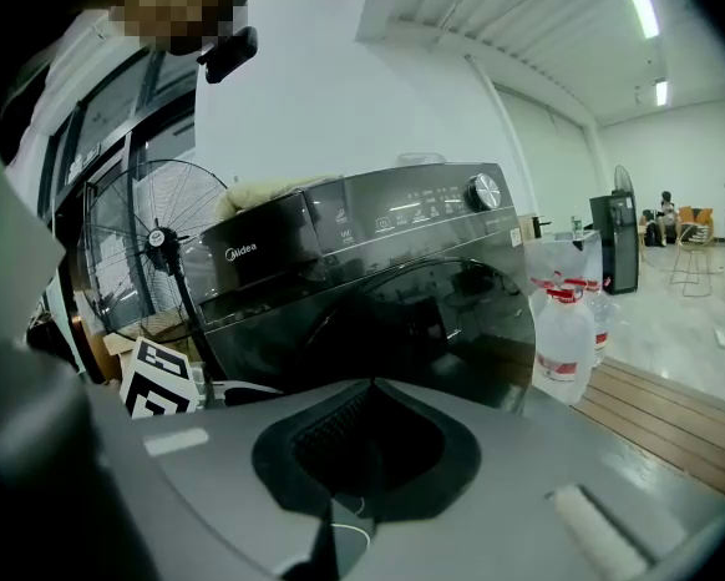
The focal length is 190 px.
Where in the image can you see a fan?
(150, 264)

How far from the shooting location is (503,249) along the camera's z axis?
29.3 cm

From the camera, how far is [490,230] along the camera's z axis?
280 mm

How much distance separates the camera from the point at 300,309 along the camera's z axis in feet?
0.795

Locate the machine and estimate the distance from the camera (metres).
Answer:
(386,264), 0.249 metres

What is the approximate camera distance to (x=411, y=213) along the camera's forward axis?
246 millimetres

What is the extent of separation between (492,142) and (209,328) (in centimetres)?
192.9

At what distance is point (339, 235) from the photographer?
9.26 inches

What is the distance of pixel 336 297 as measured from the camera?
246 mm

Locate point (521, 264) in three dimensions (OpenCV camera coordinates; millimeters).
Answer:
(325, -53, 312)

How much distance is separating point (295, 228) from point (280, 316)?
0.114 m

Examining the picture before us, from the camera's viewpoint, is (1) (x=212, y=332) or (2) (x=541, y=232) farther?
(2) (x=541, y=232)

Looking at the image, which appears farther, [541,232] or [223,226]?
[541,232]

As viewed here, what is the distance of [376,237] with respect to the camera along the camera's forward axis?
9.52 inches

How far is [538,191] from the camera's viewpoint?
4.584 ft

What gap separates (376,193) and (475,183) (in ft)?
0.566

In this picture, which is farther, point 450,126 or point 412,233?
point 450,126

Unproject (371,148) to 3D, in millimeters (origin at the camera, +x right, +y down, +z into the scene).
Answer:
(42, -806, 928)

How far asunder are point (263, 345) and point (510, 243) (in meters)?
0.454
